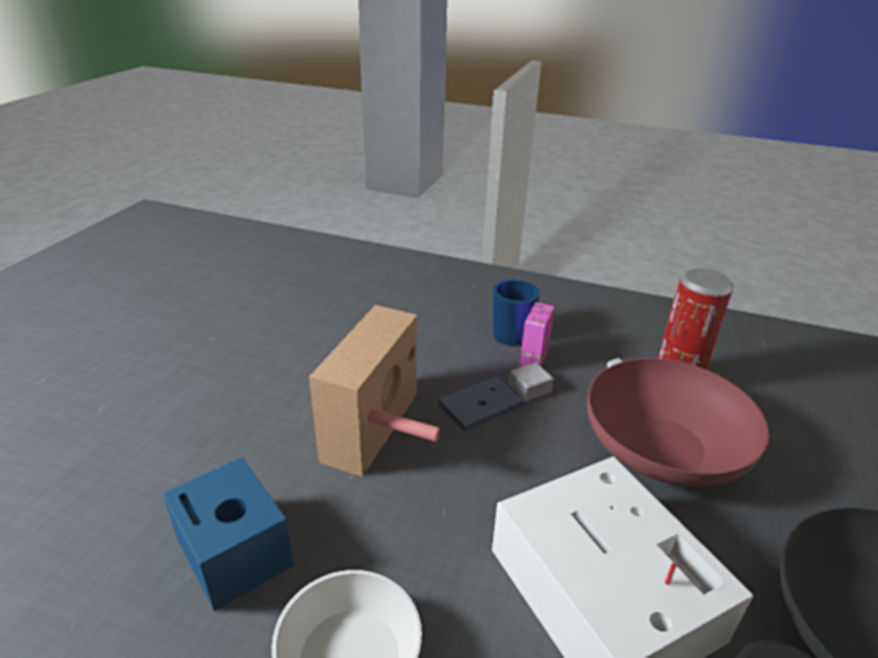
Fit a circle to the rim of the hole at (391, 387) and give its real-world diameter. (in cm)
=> 4.6 cm.
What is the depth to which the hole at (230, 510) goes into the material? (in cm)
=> 2.3 cm.
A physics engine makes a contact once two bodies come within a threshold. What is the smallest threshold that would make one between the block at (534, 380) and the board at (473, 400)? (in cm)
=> 0.6 cm.
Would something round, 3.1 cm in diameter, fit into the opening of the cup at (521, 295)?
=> Yep.
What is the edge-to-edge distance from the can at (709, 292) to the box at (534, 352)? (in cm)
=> 12.5 cm.
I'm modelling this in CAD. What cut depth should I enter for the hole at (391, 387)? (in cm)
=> 0.8 cm.
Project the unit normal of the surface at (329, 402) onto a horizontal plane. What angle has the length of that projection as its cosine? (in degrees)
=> 0 deg.
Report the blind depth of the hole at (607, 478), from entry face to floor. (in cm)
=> 0.8 cm.
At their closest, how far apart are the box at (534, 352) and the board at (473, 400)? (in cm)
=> 3.9 cm.
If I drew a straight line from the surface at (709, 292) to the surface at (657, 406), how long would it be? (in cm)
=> 13.2 cm.
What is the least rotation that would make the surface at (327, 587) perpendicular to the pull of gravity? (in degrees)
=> 71 deg.
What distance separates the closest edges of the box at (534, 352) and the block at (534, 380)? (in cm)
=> 0.7 cm.
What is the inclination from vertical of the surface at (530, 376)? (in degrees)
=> 89 deg.
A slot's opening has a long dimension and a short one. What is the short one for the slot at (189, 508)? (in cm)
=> 0.7 cm.
